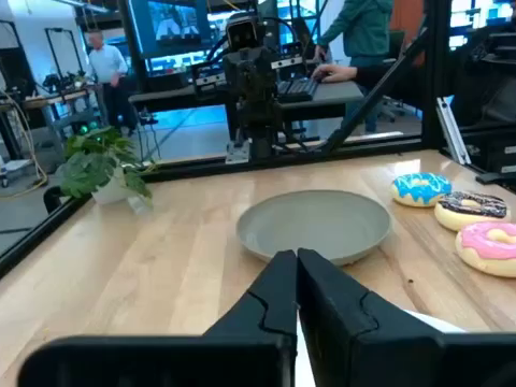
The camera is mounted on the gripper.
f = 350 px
- The pink donut at 503,246 within 45 cm of the fingers' ends? Yes or no?
- Yes
